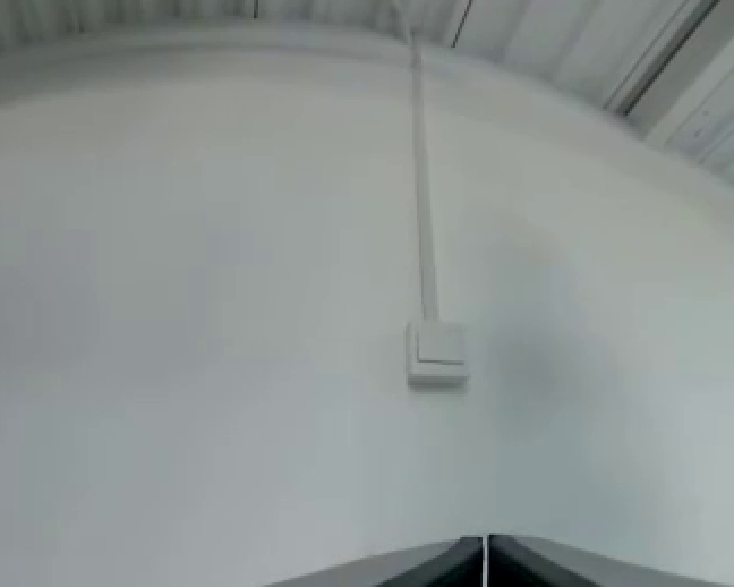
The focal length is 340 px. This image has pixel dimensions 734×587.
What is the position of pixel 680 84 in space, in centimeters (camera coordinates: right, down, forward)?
(123.5, -103.7, 102.8)

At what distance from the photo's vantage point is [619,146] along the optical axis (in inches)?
44.90

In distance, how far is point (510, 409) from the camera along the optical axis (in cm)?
46.9

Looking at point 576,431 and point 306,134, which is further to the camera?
point 306,134

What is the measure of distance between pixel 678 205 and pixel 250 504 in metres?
1.627

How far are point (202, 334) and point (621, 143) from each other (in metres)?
1.581

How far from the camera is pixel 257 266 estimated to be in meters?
0.577

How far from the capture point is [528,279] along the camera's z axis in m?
0.625

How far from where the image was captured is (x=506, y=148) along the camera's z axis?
889 millimetres

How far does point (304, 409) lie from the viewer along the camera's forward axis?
45.6 centimetres

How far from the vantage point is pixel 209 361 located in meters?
0.485

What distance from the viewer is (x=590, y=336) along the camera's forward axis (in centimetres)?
56.6

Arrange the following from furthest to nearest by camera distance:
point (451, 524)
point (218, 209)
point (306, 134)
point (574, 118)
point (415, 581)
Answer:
point (574, 118) → point (306, 134) → point (218, 209) → point (451, 524) → point (415, 581)

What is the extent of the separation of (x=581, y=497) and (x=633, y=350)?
14.25 inches

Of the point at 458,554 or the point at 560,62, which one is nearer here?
the point at 458,554

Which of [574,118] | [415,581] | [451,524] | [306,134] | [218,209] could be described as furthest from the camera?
[574,118]

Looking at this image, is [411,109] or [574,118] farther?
[574,118]

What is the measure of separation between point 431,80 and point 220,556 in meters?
1.250

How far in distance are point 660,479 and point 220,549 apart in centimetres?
71.7

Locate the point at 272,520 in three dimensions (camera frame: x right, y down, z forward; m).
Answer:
(-0.132, 0.261, 0.375)

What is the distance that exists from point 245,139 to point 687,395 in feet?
3.693

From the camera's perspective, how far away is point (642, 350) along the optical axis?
565 mm

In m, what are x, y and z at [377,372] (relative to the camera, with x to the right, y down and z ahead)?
(0.011, 0.112, 0.490)
